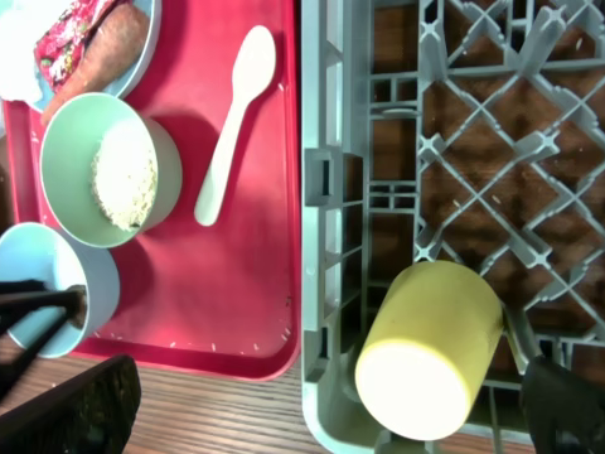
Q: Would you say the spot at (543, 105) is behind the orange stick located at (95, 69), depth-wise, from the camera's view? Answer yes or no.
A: no
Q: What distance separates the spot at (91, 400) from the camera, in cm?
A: It's about 8.0 cm away.
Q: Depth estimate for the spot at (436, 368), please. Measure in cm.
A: The depth is 18.2 cm.
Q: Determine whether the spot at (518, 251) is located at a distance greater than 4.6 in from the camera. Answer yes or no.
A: yes
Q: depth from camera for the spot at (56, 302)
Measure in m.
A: I'd say 0.280 m.
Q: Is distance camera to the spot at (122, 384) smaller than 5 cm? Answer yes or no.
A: no
